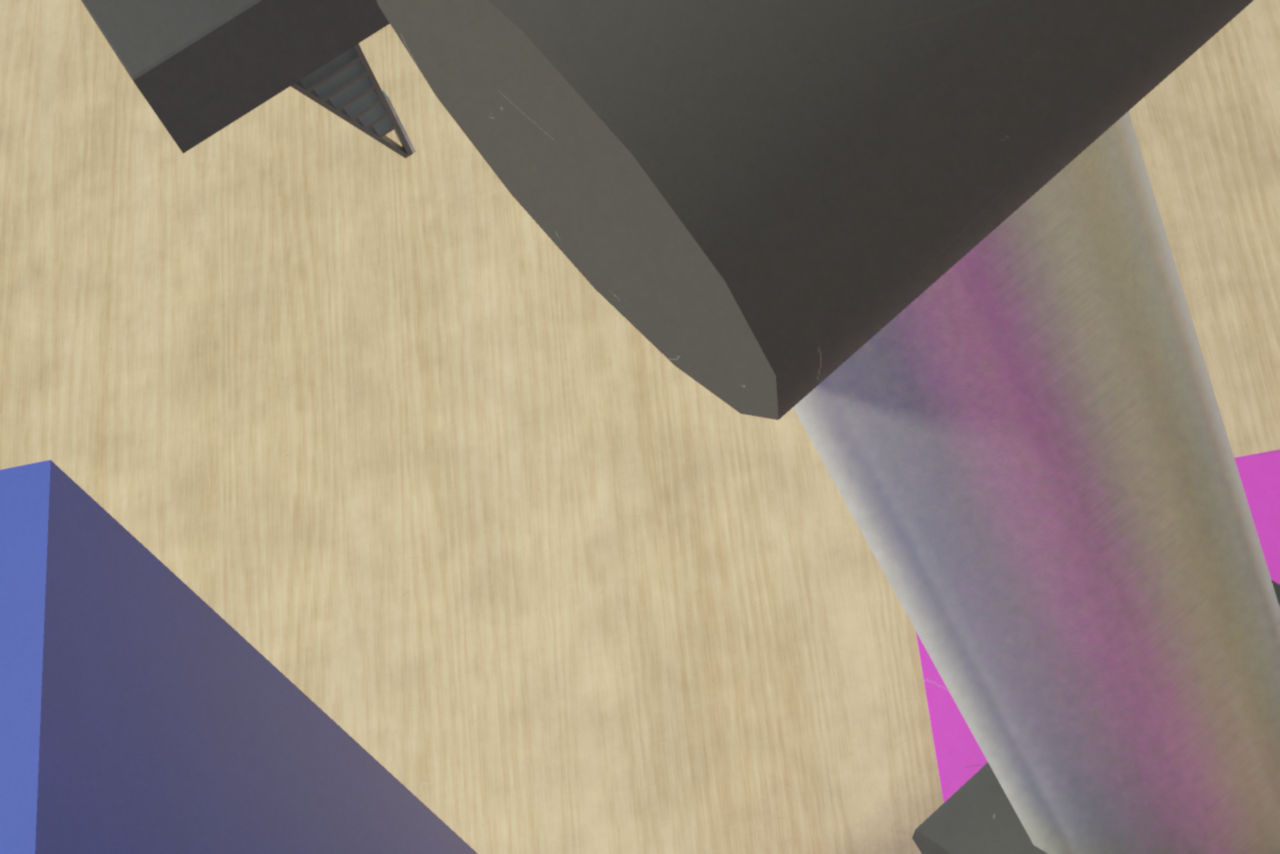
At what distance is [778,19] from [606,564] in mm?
1446

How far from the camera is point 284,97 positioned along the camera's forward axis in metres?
2.021

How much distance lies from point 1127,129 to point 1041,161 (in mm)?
49

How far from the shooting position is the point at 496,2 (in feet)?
0.979

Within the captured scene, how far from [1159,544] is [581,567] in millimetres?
1323

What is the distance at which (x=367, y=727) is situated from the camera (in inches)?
67.70

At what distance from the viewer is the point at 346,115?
0.731 metres

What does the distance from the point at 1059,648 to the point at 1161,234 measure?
9.0cm

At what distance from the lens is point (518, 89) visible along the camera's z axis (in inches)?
12.76

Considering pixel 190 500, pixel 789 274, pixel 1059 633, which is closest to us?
pixel 789 274

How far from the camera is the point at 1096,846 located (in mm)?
516

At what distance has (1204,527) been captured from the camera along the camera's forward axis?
1.433 feet

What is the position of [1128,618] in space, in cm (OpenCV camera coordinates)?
(9.7, 3.8, 43.6)

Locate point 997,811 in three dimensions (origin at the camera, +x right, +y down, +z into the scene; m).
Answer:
(0.091, 0.098, 0.559)

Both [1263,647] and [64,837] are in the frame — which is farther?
[64,837]

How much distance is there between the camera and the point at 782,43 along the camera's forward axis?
0.298 m

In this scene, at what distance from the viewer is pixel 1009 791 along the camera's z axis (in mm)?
521

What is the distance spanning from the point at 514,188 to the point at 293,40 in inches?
11.78

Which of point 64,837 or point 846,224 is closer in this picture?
point 846,224

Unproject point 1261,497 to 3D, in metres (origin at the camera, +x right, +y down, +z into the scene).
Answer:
(0.233, 0.026, 0.823)

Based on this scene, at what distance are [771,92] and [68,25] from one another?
194.2 cm

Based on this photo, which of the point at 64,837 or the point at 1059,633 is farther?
the point at 64,837

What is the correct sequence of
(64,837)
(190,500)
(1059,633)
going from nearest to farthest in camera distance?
(1059,633) < (64,837) < (190,500)
